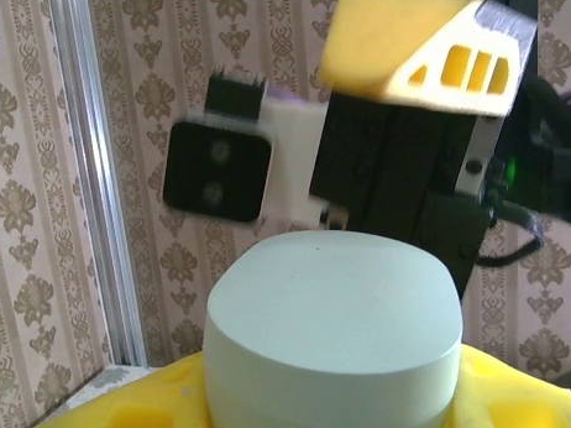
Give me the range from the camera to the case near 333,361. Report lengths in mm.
~63 mm
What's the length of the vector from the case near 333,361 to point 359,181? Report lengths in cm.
~12.1 cm
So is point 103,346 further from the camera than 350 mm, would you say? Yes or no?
yes
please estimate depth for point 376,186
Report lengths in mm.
~179 mm
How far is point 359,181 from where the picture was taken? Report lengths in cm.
~17.8 cm
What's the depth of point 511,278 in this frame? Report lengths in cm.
~65.7 cm
